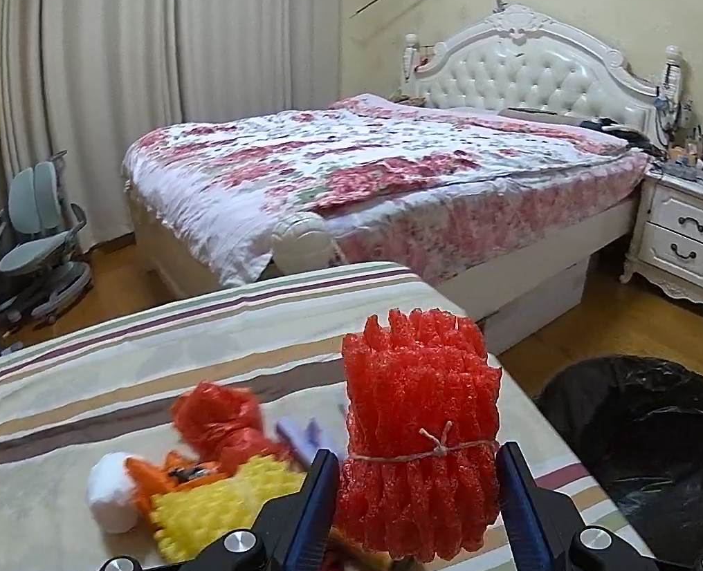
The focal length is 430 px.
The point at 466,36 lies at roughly 232.5 centimeters from the camera.
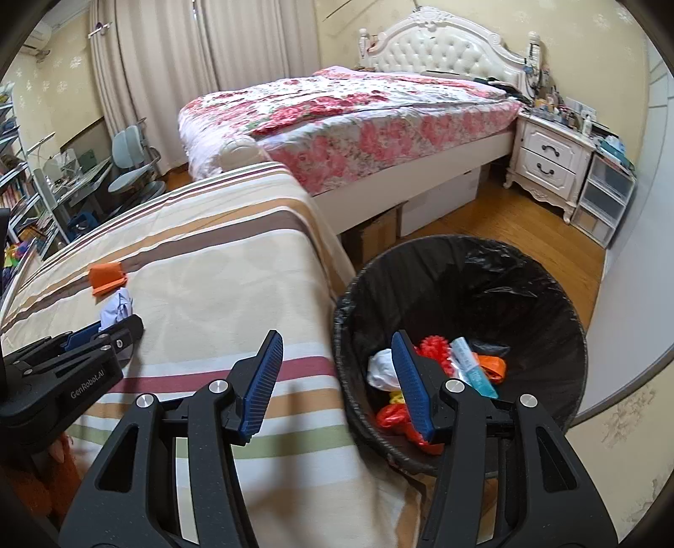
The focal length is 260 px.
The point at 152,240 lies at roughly 24.3 centimeters from the camera.
